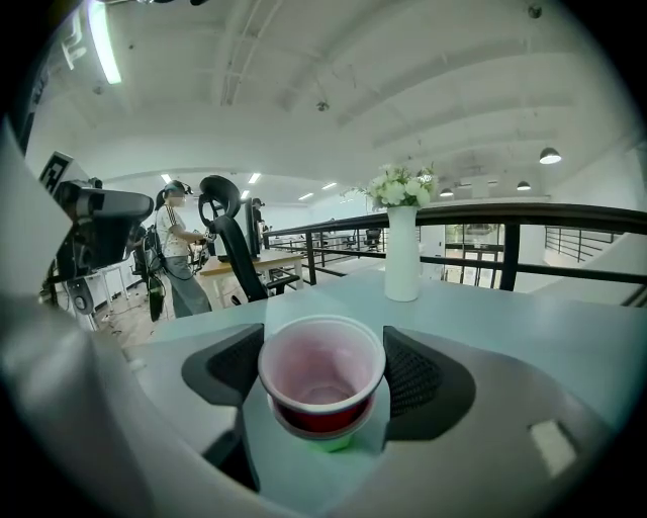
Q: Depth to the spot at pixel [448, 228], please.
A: around 5.89 m
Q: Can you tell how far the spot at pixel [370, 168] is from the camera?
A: around 4.56 m
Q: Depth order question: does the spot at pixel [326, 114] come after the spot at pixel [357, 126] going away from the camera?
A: no
